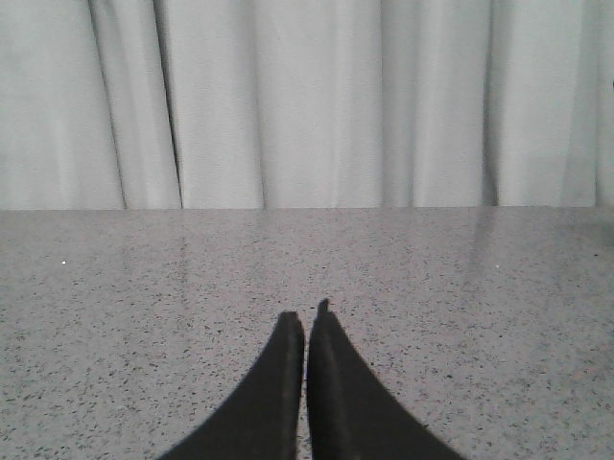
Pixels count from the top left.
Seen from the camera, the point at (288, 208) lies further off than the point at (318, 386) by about 53.1 cm.
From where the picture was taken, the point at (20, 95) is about 58.5 cm away.
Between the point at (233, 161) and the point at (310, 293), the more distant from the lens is the point at (233, 161).
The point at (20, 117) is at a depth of 59.3 cm.
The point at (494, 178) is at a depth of 63.7 cm.
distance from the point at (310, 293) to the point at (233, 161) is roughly 27.3 cm
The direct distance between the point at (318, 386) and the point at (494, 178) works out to 60.7 cm.
